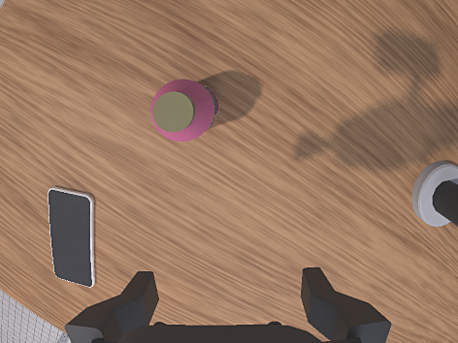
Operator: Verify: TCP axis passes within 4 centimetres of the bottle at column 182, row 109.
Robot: no
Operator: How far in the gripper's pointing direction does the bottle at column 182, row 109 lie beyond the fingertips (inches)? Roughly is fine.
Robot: roughly 4 inches
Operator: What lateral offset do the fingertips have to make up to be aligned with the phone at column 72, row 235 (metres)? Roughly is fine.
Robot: left 0.22 metres
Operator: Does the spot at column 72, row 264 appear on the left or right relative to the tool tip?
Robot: left
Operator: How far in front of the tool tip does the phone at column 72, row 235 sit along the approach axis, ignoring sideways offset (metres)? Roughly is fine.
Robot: roughly 0.20 metres
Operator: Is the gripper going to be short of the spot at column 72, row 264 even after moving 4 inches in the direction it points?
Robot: yes
